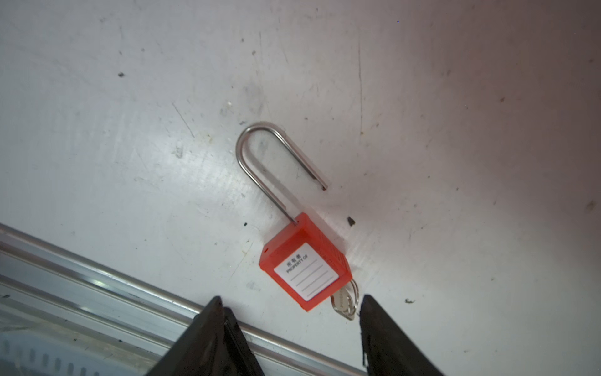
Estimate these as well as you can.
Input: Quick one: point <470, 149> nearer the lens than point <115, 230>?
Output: yep
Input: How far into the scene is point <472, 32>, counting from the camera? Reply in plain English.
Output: Approximately 10.6 cm.
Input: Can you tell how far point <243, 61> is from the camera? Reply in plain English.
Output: I'd say 11.3 cm.
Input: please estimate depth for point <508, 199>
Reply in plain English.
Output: Looks like 13.2 cm.
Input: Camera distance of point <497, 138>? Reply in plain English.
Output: Its depth is about 12.1 cm.
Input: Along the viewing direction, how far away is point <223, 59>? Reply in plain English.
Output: Close to 11.3 cm.
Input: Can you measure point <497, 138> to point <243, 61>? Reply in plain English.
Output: My estimate is 15.0 cm.
